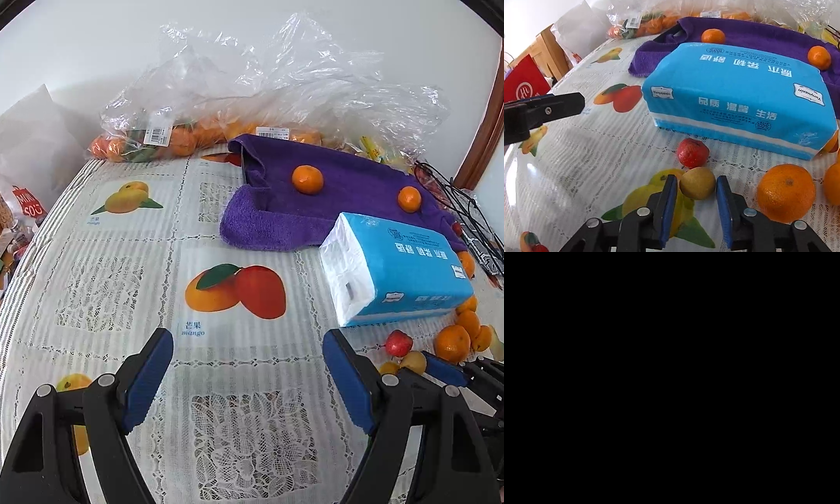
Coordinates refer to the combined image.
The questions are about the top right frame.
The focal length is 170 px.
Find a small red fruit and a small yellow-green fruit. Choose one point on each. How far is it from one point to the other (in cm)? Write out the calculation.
Small red fruit: pixel (693, 152), depth ≈ 12.6 cm
Small yellow-green fruit: pixel (697, 183), depth ≈ 11.0 cm
Offset in the image plane ≈ 2.0 cm
Depth offset = 12.6 - 11.0 = 1.6 cm
Total distance = sqrt(offset in the image plane^2 + depth offset^2) = sqrt(2.0^2 + 1.6^2) = 2.6 cm
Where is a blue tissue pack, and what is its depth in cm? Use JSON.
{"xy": [737, 96], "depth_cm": 10.7}
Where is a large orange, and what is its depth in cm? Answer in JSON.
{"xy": [786, 193], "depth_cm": 9.0}
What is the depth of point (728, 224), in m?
0.072
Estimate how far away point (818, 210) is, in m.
0.105
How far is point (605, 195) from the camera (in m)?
0.124
